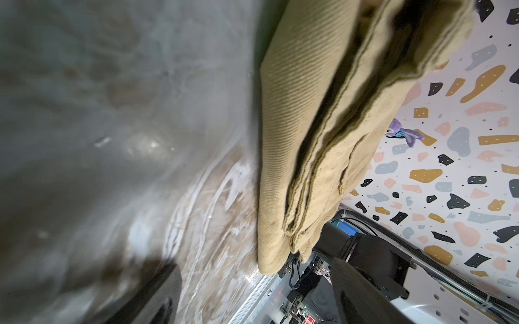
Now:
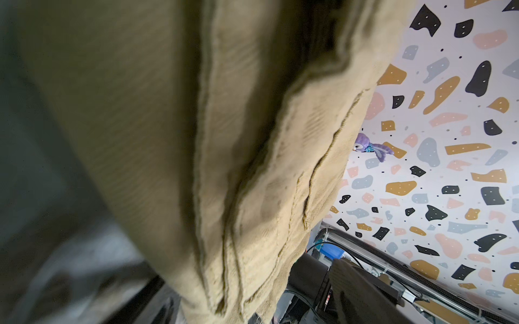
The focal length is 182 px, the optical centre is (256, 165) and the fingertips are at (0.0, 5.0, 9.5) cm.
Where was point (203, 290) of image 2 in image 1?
[286, 208]
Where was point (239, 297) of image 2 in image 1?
[299, 226]
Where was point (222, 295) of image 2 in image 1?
[293, 218]
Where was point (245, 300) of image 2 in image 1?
[301, 231]
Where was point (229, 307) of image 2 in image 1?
[294, 229]
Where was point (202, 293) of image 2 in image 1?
[282, 210]
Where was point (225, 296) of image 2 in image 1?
[296, 219]
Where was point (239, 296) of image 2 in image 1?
[300, 225]
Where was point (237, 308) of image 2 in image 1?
[293, 237]
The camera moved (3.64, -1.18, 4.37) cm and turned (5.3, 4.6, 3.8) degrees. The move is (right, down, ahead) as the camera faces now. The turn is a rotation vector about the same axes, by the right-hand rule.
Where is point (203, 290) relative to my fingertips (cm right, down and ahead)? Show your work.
Same point in image 1: (286, 208)
Lens distortion: small
Corrected for the turn = (286, 208) rotated by (-5.3, -4.6, -3.8) degrees = (275, 224)
Parallax in x = 275 - 203 = 72 px
Pixels from centre = 275 - 256 = 19 px
Depth = (focal length * move right - pixels from centre * move ahead) / parallax = (182 * 3.64 - 19 * 4.37) / 72 = (662.48 - 83.03) / 72 = 579.45 / 72 = 8.0 cm
Right of the camera ≈ -2.3 cm
Down from the camera ≈ 5.2 cm
From the fingertips = (right, down, depth) - fingertips = (-2.3, 5.2, 8.0) - (0.0, 5.0, 9.5) = (-2.3, 0.2, -1.5) cm
Would closing now pinch that exact spot? maybe
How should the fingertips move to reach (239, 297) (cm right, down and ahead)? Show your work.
Same point in image 1: (299, 226)
Lens distortion: small
Corrected for the turn = (299, 226) rotated by (-5.3, -4.6, -3.8) degrees = (290, 242)
Parallax in y = 242 - 297 = -55 px
Pixels from centre = 242 - 165 = 77 px
Depth = (focal length * move down - pixels from centre * move ahead) / parallax = (182 * (-1.18) - 77 * 4.37) / (-55) = (-214.76 - 336.49) / (-55) = -551.25 / (-55) = 10.0 cm
Right of the camera ≈ -1.0 cm
Down from the camera ≈ 6.8 cm
From the fingertips = (right, down, depth) - fingertips = (-1.0, 6.8, 10.0) - (0.0, 5.0, 9.5) = (-1.0, 1.8, 0.5) cm
Would closing now pinch that exact spot? maybe
